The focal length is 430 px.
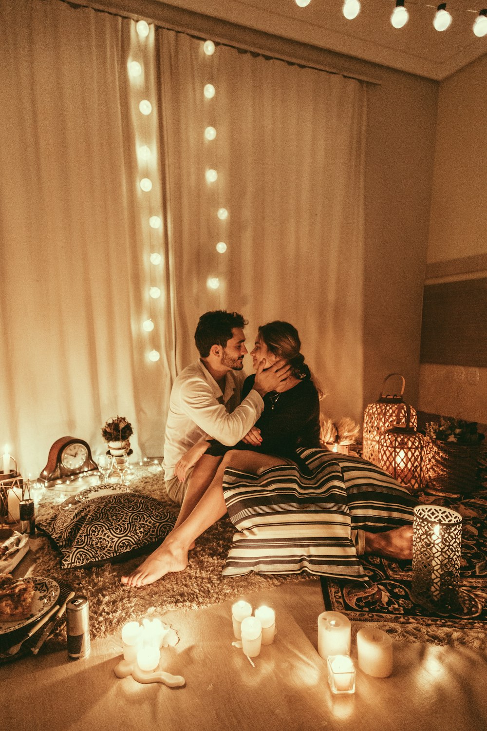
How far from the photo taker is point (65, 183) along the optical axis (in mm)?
2482

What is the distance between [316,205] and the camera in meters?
3.15

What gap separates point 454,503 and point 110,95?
295cm

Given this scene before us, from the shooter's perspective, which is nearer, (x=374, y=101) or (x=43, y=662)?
(x=43, y=662)

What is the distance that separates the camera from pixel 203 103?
2736 mm

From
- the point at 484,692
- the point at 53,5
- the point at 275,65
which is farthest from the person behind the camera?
the point at 275,65

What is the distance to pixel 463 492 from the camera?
2.36 metres

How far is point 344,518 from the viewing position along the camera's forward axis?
1.51m

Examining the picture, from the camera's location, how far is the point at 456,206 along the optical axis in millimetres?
3352

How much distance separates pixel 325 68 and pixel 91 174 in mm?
1833

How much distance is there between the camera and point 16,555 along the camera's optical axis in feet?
5.24

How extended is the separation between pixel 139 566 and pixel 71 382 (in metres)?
1.40

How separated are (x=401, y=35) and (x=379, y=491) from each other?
9.90ft

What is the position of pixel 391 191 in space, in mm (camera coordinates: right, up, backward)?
(1177, 1386, -3445)

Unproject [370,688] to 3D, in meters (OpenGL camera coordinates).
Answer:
(0.31, -0.79, -1.05)

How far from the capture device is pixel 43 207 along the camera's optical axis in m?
2.44

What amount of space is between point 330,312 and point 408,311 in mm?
803

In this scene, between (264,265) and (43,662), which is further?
(264,265)

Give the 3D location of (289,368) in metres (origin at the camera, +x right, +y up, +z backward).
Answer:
(0.21, -0.01, -2.04)

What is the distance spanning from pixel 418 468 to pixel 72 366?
2056 mm

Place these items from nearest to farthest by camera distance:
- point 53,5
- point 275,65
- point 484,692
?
1. point 484,692
2. point 53,5
3. point 275,65

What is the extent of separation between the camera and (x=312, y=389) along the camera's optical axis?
2.00 meters

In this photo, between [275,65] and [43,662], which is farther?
[275,65]
